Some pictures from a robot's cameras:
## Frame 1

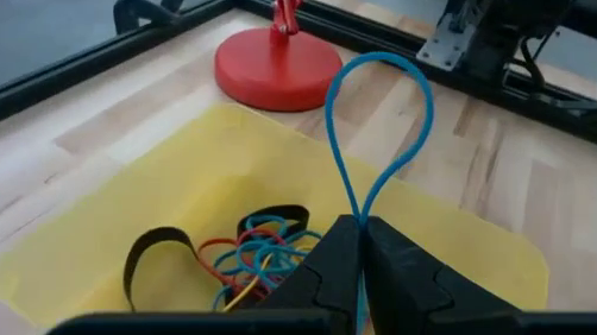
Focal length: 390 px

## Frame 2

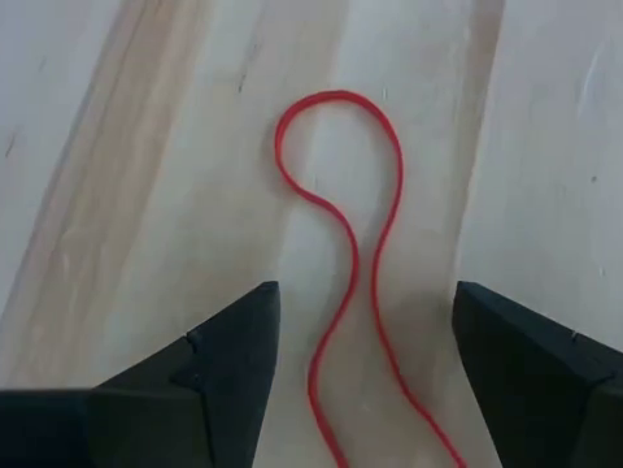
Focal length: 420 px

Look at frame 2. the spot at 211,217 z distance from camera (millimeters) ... 114
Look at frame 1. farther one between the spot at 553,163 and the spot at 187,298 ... spot at 553,163
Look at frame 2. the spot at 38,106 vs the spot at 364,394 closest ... spot at 364,394
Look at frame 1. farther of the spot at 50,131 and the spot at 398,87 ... spot at 398,87
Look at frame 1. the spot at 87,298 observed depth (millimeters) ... 248
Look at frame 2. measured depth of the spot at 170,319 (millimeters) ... 111
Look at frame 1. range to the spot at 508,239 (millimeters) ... 236
